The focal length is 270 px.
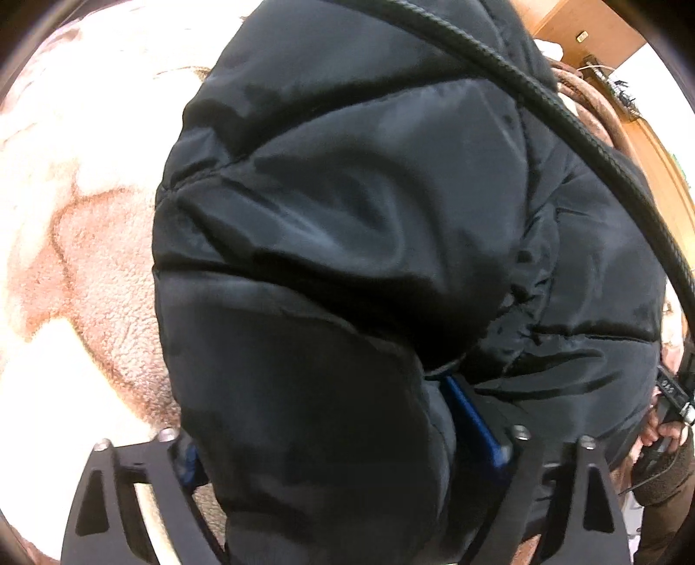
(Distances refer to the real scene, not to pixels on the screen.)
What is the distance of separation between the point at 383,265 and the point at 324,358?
2.6 cm

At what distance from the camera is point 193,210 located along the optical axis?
6.4 cm

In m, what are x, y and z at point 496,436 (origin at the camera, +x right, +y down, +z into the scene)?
(0.045, 0.041, 0.066)

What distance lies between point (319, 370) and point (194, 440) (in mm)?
47

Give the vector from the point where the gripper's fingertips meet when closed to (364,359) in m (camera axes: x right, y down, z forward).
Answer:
(0.005, -0.021, -0.065)

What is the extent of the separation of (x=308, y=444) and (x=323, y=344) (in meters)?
0.025

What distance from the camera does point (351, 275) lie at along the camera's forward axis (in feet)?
0.210

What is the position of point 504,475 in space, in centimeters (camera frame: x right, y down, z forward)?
(4.5, 5.0, 5.6)

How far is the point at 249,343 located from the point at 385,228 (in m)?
0.044

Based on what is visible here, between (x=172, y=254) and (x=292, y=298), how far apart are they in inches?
1.54

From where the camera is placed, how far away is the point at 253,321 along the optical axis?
0.213ft

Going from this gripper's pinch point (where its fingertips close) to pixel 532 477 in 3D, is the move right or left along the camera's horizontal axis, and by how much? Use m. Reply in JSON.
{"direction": "right", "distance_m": 0.050}

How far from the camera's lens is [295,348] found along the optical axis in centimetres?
6.3

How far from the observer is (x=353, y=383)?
63mm

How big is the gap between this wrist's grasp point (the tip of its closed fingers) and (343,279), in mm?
77

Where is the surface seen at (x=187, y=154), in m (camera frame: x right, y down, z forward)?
(-0.049, -0.046, 0.063)

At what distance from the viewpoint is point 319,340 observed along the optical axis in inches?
2.56

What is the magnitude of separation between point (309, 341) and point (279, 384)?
13 mm

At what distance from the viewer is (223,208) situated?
62 millimetres

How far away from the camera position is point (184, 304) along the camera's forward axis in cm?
6.8

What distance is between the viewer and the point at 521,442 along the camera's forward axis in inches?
2.40
